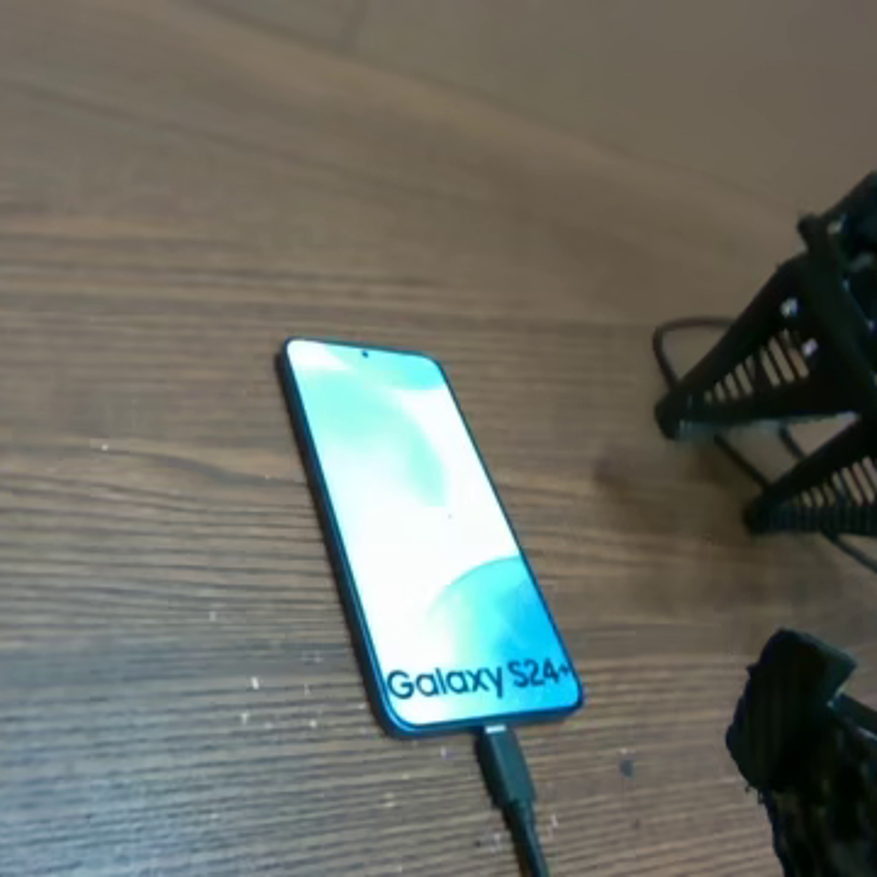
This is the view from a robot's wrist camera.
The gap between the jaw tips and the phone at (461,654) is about 16.3 cm.
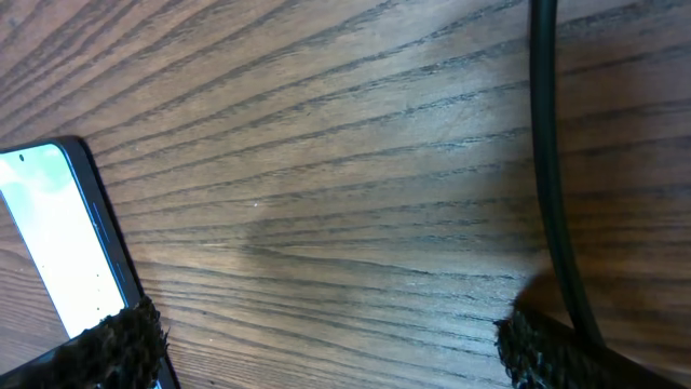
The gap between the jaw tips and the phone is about 15.1 cm.
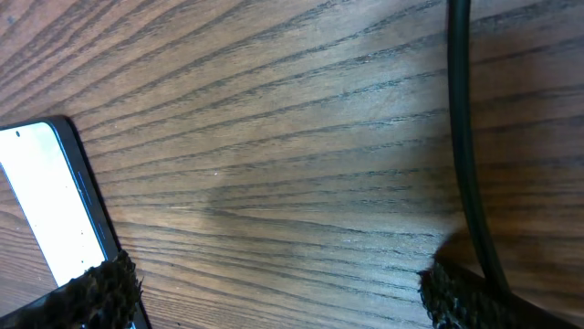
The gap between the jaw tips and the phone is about 15.2 cm.
